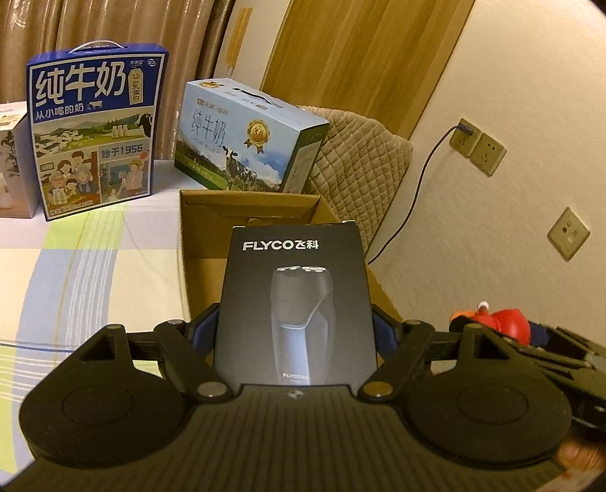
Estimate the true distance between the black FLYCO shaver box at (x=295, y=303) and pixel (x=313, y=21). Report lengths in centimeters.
I'd say 61.8cm.
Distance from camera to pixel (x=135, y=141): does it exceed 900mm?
no
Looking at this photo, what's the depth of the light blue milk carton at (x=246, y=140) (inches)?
Roughly 18.6in from the viewpoint.
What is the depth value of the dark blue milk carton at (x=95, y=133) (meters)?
The camera is 0.338m from the dark blue milk carton at (x=95, y=133).
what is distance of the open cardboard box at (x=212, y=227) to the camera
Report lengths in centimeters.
That's 39.8cm.
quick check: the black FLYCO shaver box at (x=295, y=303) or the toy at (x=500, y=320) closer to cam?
Closer: the black FLYCO shaver box
